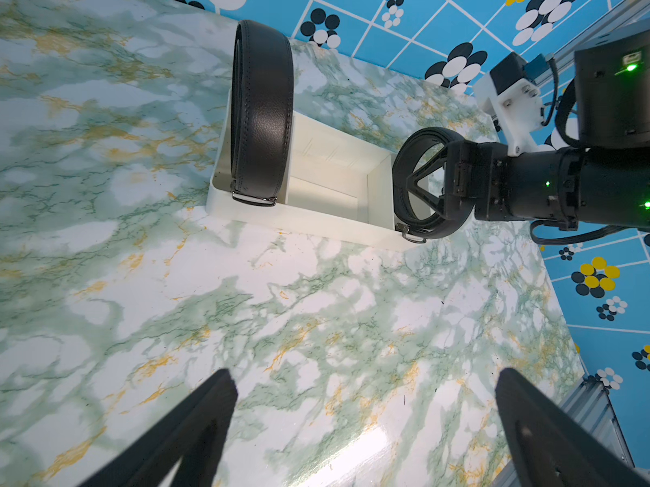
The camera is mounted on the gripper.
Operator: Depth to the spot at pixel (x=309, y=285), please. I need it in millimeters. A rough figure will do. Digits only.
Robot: 358
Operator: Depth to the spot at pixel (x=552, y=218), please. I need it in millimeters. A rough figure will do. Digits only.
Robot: 203
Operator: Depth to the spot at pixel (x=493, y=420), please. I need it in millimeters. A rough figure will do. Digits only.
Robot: 433
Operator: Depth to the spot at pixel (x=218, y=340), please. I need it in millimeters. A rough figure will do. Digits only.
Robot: 301
